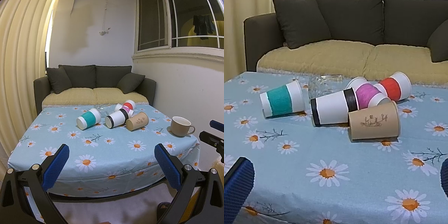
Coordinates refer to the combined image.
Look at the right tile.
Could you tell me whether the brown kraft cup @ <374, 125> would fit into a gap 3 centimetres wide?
no
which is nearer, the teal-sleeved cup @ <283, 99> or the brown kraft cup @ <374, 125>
the brown kraft cup
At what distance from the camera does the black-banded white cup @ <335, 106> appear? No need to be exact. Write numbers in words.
forty-six centimetres
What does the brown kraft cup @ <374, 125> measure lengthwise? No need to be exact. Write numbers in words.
nine centimetres
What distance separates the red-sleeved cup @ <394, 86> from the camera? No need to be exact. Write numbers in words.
fifty-six centimetres
